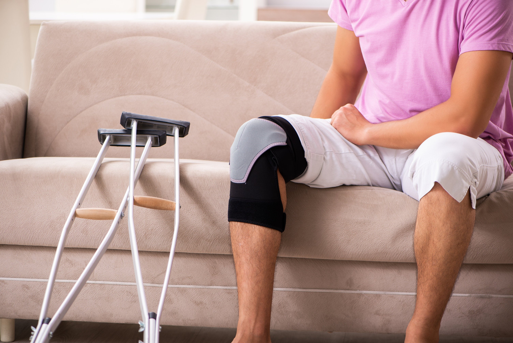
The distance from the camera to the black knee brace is 1.35 m.
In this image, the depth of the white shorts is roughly 1.50 m.
